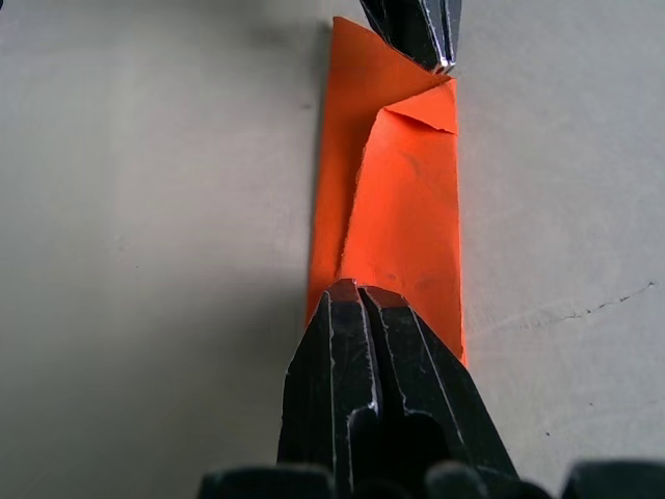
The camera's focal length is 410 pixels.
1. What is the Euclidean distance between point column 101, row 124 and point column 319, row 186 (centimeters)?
7.6
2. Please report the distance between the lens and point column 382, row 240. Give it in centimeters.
11.7
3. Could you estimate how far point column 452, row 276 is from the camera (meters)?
0.113
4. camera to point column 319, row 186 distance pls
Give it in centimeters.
12.8
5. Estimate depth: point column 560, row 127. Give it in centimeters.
14.8
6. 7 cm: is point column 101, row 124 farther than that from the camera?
Yes
